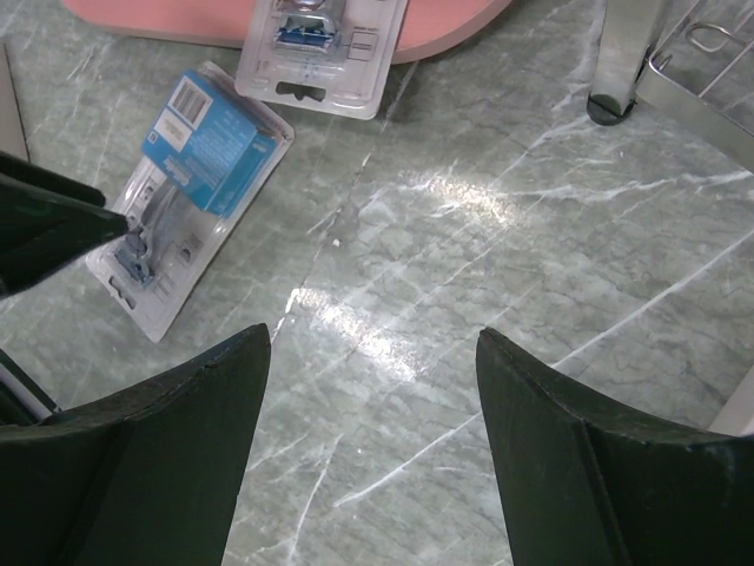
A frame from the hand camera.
Input: Estimate depth: the pink board at (438, 24). (Unit: centimeters) Number only.
Output: 25.4
Input: The pink board at (438, 24) - right of the hand or not? (yes/no)
Output: yes
